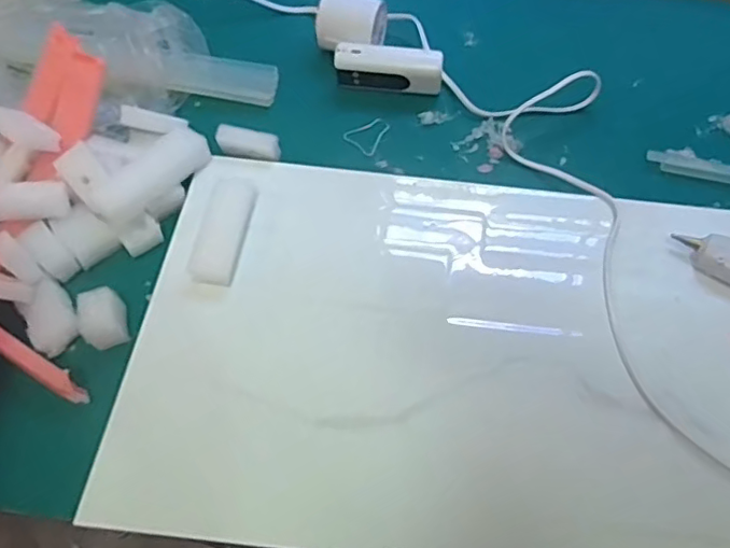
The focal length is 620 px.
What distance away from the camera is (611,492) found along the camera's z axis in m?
0.410

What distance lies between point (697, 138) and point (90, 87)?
0.527 metres

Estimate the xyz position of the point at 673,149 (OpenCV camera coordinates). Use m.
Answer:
(0.280, -0.113, 0.536)

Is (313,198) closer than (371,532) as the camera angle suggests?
No

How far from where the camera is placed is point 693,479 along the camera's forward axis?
0.396m

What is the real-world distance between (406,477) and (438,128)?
12.12 inches

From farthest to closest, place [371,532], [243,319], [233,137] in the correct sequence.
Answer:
[233,137] → [243,319] → [371,532]

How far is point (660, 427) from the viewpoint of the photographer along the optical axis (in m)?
0.409

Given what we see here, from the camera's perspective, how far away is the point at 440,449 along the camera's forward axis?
1.412ft

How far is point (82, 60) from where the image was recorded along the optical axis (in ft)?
1.714

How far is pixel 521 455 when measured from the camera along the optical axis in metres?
0.425

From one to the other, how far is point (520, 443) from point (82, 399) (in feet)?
1.011

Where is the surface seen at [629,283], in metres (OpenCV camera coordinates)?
(0.205, 0.008, 0.460)

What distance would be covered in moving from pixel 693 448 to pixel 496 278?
18.2cm

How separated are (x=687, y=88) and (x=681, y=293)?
222 millimetres

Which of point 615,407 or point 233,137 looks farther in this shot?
point 233,137

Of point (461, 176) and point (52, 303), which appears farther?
point (461, 176)

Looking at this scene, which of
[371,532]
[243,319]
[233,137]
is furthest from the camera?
[233,137]

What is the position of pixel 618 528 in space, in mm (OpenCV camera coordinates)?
(173, 174, 403)

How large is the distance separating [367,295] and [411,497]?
0.149 metres

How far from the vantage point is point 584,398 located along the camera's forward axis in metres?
0.425

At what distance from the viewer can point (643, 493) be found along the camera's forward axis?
0.405 metres

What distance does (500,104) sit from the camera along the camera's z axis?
1.963ft
